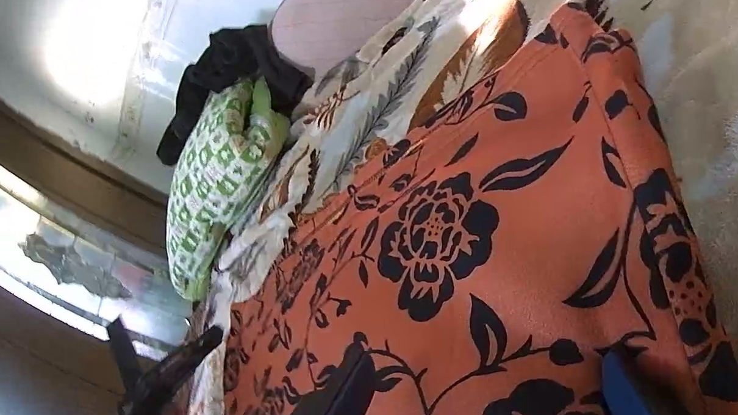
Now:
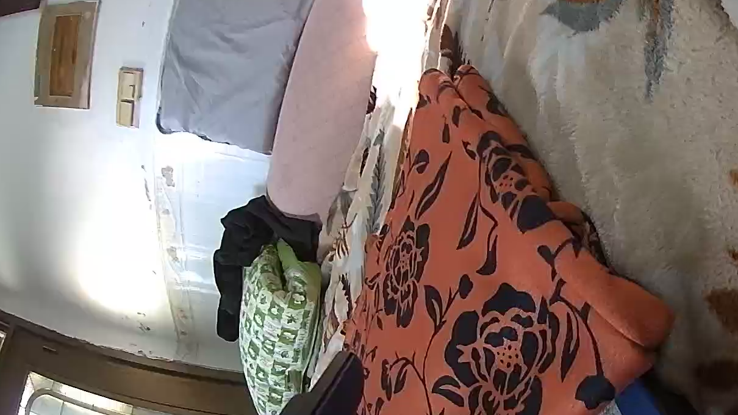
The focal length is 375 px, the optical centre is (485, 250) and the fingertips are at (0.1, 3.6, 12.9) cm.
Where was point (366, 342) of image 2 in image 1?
[331, 275]
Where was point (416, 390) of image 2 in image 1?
[409, 410]
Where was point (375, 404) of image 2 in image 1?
[324, 365]
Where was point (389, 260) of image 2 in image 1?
[409, 206]
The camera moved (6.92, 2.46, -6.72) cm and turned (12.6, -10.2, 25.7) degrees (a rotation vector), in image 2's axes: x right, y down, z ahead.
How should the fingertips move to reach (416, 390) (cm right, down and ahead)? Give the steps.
In image 1: (409, 410)
Lens distortion: small
Corrected for the turn = (409, 410) rotated by (-12.6, 10.2, -25.7) degrees = (576, 521)
Shift in x = 576 − 416 = 160 px
Pixels from centre = 576 − 485 = 91 px
Depth = (focal length × move right − pixels from centre × move ahead) / shift = (375 × 6.92 − 91 × (-6.72)) / 160 = (2595 − (-611.52)) / 160 = 3206.52 / 160 = 20.0 cm
Right of the camera ≈ -3.9 cm
Down from the camera ≈ 8.0 cm
From the fingertips = (right, down, depth) − fingertips = (-3.9, 8.0, 20.0) − (0.1, 3.6, 12.9) = (-4.0, 4.4, 7.1) cm
Between the fingers? no
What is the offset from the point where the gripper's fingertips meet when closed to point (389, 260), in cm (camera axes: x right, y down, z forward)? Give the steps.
In image 1: (409, 206)
Lens distortion: small
Corrected for the turn = (409, 206) rotated by (-12.6, 10.2, -25.7) degrees = (481, 308)
Shift in x = 481 − 389 = 92 px
Pixels from centre = 481 − 485 = -4 px
Depth = (focal length × move right − pixels from centre × move ahead) / shift = (375 × 6.92 − (-4) × (-6.72)) / 92 = (2595 − 26.88) / 92 = 2568.12 / 92 = 27.9 cm
Right of the camera ≈ -7.3 cm
Down from the camera ≈ 0.8 cm
From the fingertips = (right, down, depth) − fingertips = (-7.3, 0.8, 27.9) − (0.1, 3.6, 12.9) = (-7.4, -2.8, 15.0) cm
Between the fingers? no
